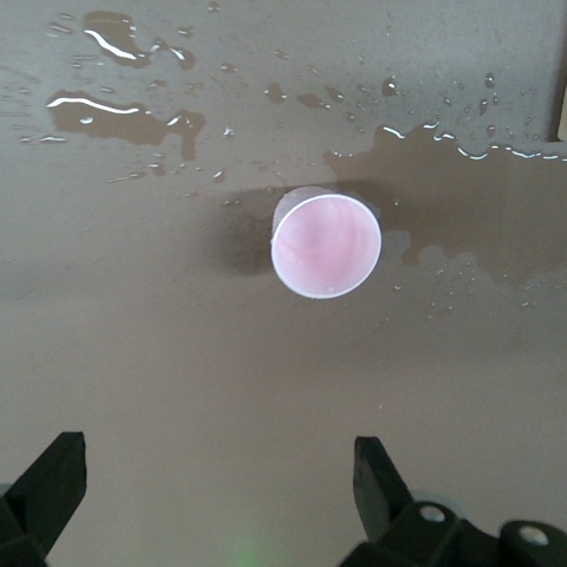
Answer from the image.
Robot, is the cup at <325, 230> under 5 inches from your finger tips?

no

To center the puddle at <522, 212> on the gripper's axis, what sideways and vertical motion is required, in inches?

right by 10.0 inches, up by 4.3 inches

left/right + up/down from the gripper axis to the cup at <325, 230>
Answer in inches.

right by 3.0 inches, up by 3.6 inches

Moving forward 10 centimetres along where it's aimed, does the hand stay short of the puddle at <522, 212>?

yes

